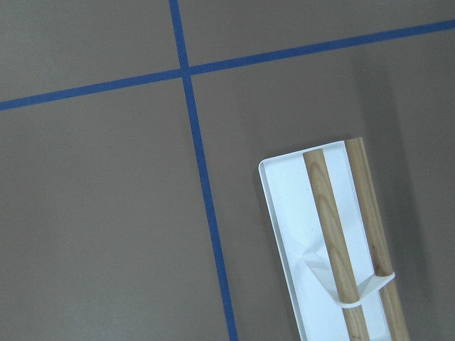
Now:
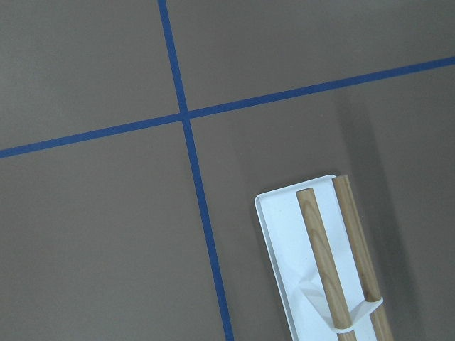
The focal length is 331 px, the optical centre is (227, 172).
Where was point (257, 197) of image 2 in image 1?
[261, 162]
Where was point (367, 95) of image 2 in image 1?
[388, 53]
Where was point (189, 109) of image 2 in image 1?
[190, 64]
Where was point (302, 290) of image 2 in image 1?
[306, 261]
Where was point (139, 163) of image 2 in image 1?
[136, 123]
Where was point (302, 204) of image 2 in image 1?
[309, 167]
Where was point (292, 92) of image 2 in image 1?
[305, 48]
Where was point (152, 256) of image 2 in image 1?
[148, 221]
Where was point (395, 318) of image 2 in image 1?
[404, 295]
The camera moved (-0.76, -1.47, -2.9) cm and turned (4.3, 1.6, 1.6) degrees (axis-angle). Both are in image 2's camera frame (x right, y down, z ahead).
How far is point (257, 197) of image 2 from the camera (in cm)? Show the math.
Match in image 1: (261, 162)
Lens distortion: small
Corrected for the turn = (261, 162) rotated by (-4.3, -1.6, -1.6) degrees = (252, 186)
Parallax in y = 186 - 197 = -11 px
Pixels from centre = 186 - 172 = 14 px
Depth = (focal length * move down - pixels from centre * move ahead) / parallax = (331 * (-1.47) - 14 * (-2.9)) / (-11) = (-486.57 - (-40.6)) / (-11) = -445.97 / (-11) = 40.5 cm
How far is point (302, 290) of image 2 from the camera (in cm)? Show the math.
Match in image 1: (306, 261)
Lens distortion: small
Corrected for the turn = (306, 261) rotated by (-4.3, -1.6, -1.6) degrees = (301, 285)
Parallax in y = 285 - 290 = -5 px, too small to triangulate
Depth: about 39.8 cm
